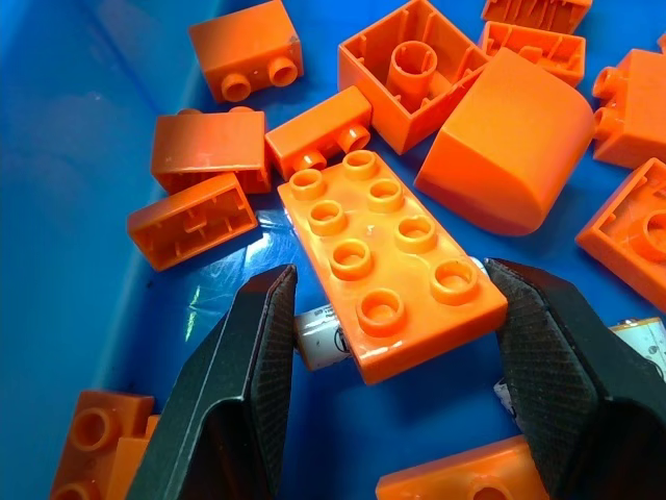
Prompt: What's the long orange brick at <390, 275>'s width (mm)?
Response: Roughly 31 millimeters.

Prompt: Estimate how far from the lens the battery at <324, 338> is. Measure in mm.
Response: Roughly 95 millimeters.

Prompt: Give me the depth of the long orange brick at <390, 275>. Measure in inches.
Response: Roughly 3.5 inches.

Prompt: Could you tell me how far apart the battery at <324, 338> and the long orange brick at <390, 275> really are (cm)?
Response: Roughly 2.1 centimeters.

